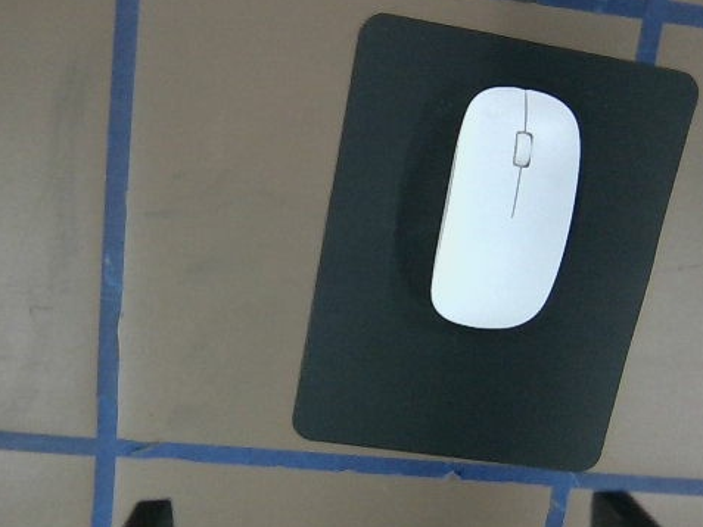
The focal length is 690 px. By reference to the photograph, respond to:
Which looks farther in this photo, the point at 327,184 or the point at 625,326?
the point at 625,326

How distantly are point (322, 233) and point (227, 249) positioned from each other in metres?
0.045

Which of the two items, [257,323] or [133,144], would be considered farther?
[257,323]

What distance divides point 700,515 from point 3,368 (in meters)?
0.373

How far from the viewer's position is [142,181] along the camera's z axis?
310mm

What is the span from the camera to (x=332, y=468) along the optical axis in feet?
1.152

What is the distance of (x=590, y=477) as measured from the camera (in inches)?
14.54

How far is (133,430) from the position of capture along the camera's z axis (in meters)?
0.335

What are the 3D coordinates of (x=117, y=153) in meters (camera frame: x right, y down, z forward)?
(-0.106, -0.050, 0.306)

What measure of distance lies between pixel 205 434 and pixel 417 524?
0.122 m

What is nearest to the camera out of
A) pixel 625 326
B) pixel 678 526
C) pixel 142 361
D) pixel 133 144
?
pixel 133 144

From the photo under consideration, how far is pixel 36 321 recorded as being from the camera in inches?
12.52

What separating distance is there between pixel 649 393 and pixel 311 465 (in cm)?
17.9

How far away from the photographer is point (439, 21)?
0.310m

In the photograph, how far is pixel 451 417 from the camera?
352mm

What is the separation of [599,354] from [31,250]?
281 mm

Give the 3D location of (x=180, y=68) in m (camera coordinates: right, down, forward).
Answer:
(-0.076, -0.087, 0.301)

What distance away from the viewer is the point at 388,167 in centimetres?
32.1

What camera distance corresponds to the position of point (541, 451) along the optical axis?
362 mm

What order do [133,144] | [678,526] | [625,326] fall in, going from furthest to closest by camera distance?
1. [678,526]
2. [625,326]
3. [133,144]

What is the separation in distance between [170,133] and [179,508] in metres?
0.188

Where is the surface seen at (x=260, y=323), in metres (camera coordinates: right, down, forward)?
(-0.044, 0.029, 0.331)

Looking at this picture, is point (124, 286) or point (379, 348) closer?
point (124, 286)
